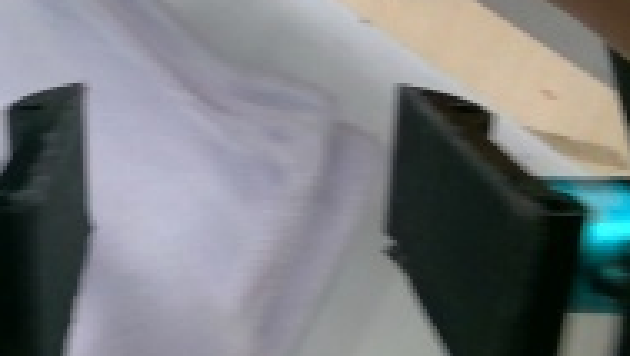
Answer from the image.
- Find the distance between the point at column 135, row 191 and the camera. (Unit: cm) A rough figure will do. Number only.
= 20
- Find the distance between the point at column 61, row 314 and the camera. (Unit: cm) A rough figure will do. Number only.
= 9
- Find the distance between the point at column 515, row 331 and the camera. (Unit: cm) A rough figure will do. Number only.
= 8
- Find the distance between the point at column 261, row 207 and the camera. (Unit: cm) A rough figure will do. Number only.
= 21
- Find the distance between the point at column 431, row 148 and the camera. (Unit: cm) A rough figure will do. Number only.
= 10
